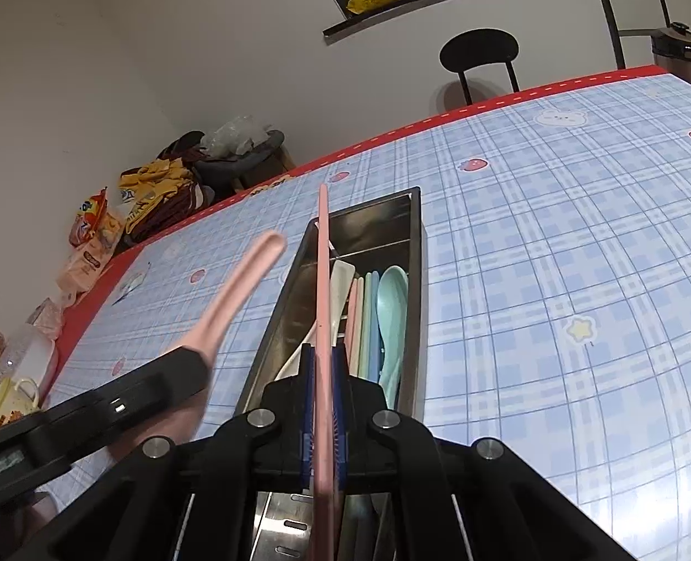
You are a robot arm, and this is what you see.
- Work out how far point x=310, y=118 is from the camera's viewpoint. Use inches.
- 45.1in
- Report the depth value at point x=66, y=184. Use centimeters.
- 74.3cm
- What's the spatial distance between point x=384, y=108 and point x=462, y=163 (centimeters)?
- 91.0cm
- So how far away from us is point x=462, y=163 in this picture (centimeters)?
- 31.7cm
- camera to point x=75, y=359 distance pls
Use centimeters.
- 42.7cm
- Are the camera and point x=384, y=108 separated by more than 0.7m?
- Yes
